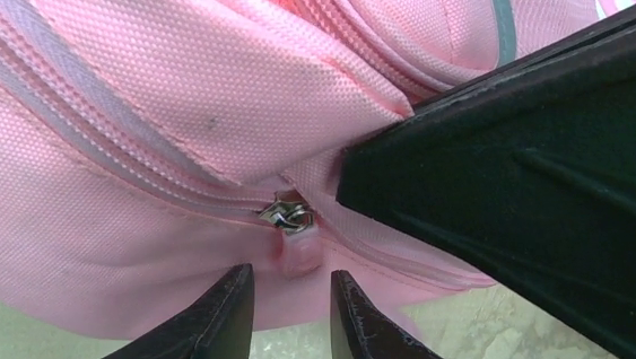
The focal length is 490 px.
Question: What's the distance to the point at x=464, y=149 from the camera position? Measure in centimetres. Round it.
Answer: The estimated depth of the point at x=464, y=149 from the camera is 9 cm.

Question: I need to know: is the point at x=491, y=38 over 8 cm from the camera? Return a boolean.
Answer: True

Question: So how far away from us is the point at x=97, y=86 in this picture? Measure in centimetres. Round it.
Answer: The distance from the camera to the point at x=97, y=86 is 9 cm.

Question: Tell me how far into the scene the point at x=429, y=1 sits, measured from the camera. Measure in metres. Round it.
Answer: The point at x=429, y=1 sits 0.11 m from the camera.

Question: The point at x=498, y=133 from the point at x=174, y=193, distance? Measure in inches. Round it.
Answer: A string stretched from the point at x=498, y=133 to the point at x=174, y=193 would measure 3 in.

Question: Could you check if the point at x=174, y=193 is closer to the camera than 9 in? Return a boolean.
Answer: True

